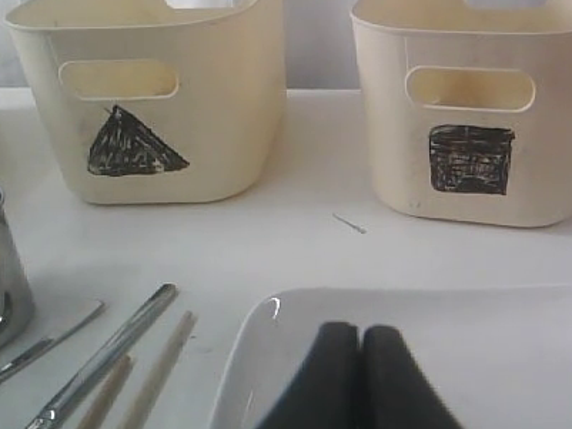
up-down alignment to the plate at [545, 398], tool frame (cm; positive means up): -16.3
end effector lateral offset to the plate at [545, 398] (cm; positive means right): +10.0
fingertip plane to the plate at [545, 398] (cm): 20.4
